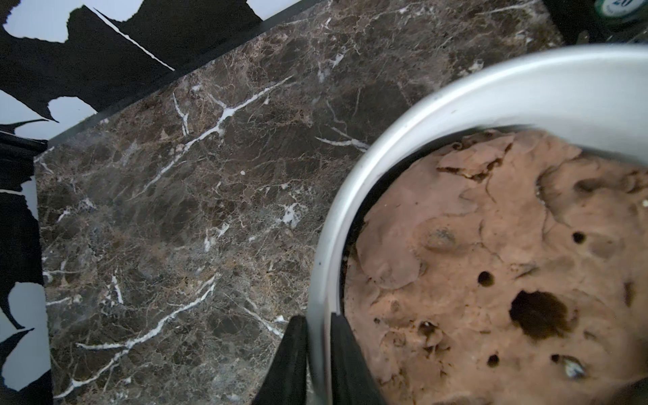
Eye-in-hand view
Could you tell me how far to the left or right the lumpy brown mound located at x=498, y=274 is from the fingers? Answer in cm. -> 8.0 centimeters to the right
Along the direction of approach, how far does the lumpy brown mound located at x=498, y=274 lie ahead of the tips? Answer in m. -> 0.013 meters
